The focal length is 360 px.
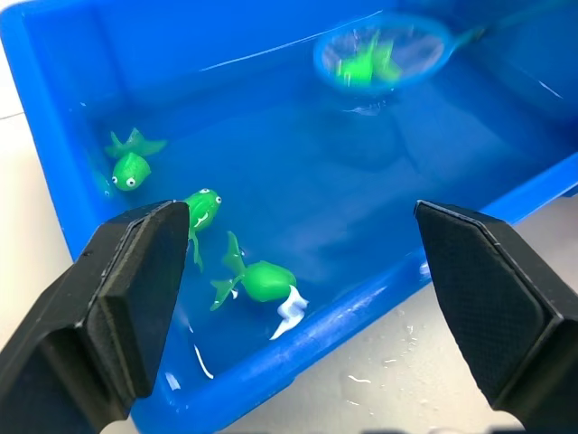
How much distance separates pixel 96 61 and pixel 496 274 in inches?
8.14

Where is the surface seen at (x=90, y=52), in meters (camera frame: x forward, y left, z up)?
(0.182, 0.102, 0.084)

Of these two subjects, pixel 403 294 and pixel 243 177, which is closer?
pixel 403 294

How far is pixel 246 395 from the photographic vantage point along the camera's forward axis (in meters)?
0.09

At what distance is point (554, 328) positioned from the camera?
0.186 ft

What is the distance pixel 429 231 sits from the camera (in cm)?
9.6

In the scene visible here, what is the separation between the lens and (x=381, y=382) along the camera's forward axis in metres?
0.16

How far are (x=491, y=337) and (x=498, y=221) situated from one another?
0.02 metres

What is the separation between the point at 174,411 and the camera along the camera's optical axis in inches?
3.28

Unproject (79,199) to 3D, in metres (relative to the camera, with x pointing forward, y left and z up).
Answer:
(0.109, 0.065, 0.005)

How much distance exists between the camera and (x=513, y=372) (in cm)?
6.3

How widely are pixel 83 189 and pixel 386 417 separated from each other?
0.482 ft

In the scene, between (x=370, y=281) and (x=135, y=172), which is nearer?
(x=370, y=281)

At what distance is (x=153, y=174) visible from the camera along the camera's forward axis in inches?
7.69

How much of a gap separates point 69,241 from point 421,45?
213mm

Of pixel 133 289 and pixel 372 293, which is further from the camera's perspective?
pixel 372 293

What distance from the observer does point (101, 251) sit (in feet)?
0.21

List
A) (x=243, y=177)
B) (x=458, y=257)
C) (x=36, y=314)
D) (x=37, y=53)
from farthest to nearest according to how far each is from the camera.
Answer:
(x=243, y=177) > (x=37, y=53) > (x=458, y=257) > (x=36, y=314)

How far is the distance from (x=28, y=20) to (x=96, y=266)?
0.16m

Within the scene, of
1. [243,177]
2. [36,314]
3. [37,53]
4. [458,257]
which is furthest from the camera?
[243,177]

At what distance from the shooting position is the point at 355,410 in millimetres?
151

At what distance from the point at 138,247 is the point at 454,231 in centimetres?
6.8

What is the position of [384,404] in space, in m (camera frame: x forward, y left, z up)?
(0.152, -0.041, -0.082)
